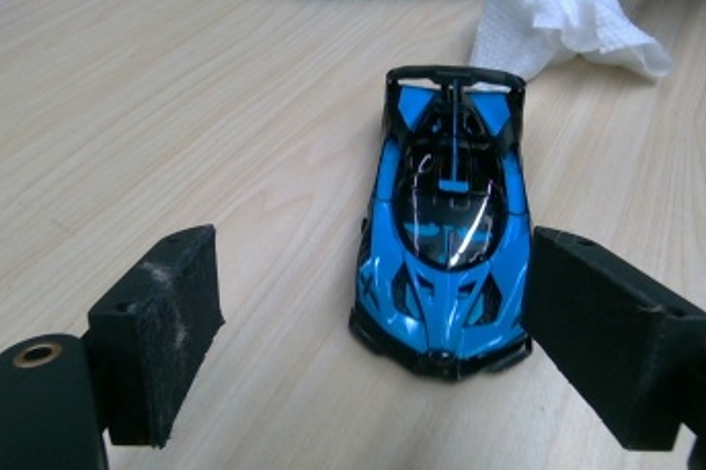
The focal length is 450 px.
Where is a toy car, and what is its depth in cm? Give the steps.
Location: (442, 261)
Edge pixels: (364, 222), (528, 222)
Span in pixels = 528 - 364 = 164 px
Physical span ≈ 6.5 cm
Depth = focal length * physical span / span in pixels = 450 * 6.5 / 164 = 17.8 cm
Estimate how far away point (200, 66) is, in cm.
30.0
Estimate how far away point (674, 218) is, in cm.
20.2
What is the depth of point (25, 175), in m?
0.240
